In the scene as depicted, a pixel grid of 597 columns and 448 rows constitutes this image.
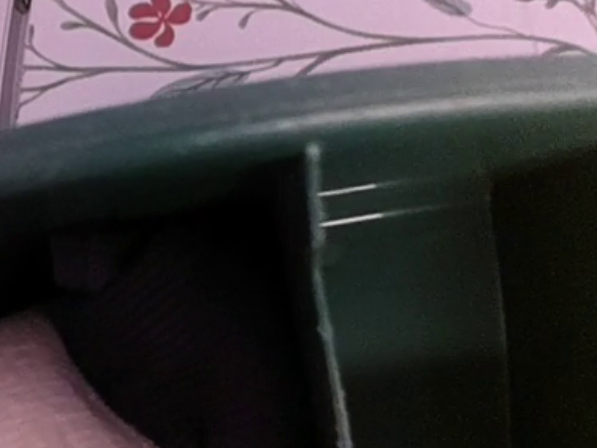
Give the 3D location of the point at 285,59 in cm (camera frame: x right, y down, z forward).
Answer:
(-0.2, -4.1, 13.1)

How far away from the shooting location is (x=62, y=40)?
0.12 m

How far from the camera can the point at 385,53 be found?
135 mm

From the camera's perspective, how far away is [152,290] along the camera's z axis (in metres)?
0.09

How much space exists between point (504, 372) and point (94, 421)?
0.362 feet

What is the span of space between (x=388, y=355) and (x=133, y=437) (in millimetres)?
75

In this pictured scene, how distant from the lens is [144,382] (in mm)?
87

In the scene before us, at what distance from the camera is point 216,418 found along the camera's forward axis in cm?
8.4

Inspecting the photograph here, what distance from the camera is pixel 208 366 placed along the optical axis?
0.285 ft

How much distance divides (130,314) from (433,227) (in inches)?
3.27

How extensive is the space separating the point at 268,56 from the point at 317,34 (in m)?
0.01

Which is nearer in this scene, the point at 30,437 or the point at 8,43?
the point at 30,437

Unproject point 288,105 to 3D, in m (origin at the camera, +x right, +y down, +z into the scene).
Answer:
(-0.001, -0.011, 0.050)

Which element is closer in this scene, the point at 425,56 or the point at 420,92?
the point at 420,92

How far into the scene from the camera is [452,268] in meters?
0.14

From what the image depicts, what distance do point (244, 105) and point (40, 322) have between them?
0.06 metres

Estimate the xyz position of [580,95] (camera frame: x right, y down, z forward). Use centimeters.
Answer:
(3.2, -1.4, 5.4)

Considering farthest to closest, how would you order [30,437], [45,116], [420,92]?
[45,116] → [30,437] → [420,92]

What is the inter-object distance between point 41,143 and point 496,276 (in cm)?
12.4

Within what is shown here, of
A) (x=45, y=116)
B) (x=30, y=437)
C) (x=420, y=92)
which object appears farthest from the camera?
(x=45, y=116)

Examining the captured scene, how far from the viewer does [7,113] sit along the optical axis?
14.2 centimetres

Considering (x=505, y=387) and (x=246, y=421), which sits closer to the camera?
(x=246, y=421)

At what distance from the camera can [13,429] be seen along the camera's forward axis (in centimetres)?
7.2
